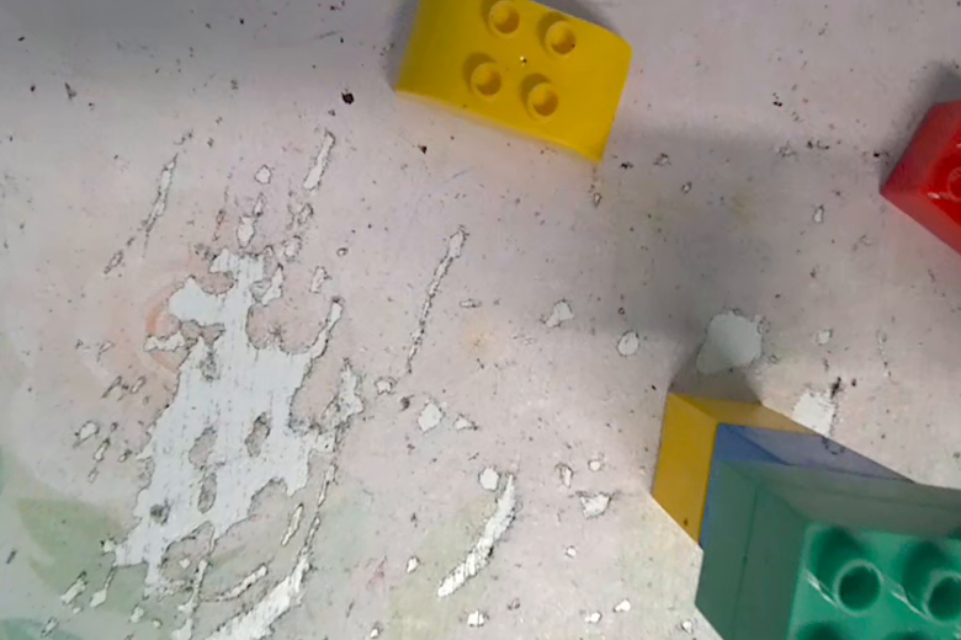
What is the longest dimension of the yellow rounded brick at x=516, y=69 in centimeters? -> about 6.1 cm
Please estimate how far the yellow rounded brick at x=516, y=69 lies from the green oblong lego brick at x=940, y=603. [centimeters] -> about 14.9 cm
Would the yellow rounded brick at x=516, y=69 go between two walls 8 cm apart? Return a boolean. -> true
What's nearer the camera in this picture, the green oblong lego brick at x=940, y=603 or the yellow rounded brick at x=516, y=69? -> the green oblong lego brick
